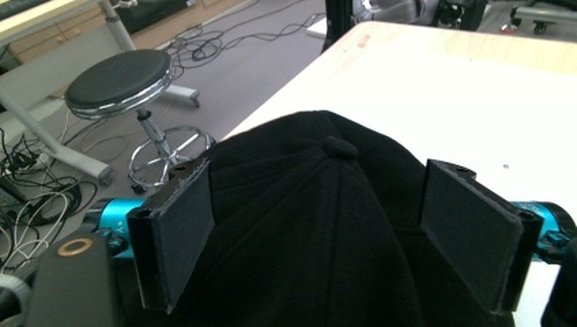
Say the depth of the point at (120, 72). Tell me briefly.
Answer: Around 86.8 cm.
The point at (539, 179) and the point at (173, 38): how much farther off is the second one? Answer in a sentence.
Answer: The gap is 209.3 cm.
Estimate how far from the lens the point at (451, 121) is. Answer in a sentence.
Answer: The camera is 28.8 cm from the point at (451, 121).
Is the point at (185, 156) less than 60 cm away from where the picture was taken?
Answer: No
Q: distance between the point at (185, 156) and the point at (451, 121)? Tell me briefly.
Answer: 106.6 cm
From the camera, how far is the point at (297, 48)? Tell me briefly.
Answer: Looks like 184.0 cm.
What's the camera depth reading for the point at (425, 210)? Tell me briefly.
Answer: 10.8 cm or so.
